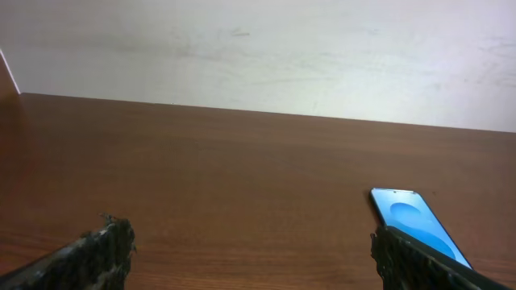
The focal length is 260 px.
Prompt: how far left-right is the phone at (x=405, y=213) relative to the hand
[millimeters] No need to be exact. Return JSON. Use signs: + is right.
Response: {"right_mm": 199}

Prompt: how far ahead of the gripper tips is the phone at (x=405, y=213) along its axis
[millimeters] No need to be exact. Return JSON.
Response: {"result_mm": 204}

